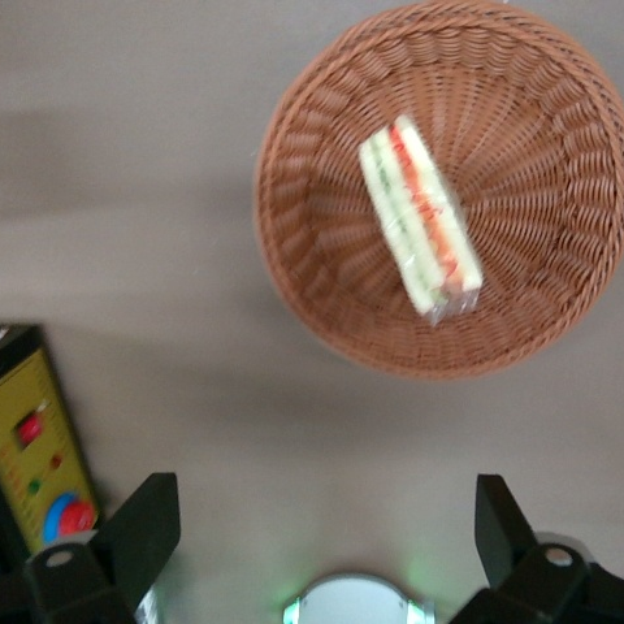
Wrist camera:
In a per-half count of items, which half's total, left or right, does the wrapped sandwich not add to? left
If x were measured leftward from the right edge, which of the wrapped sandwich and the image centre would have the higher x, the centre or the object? the centre
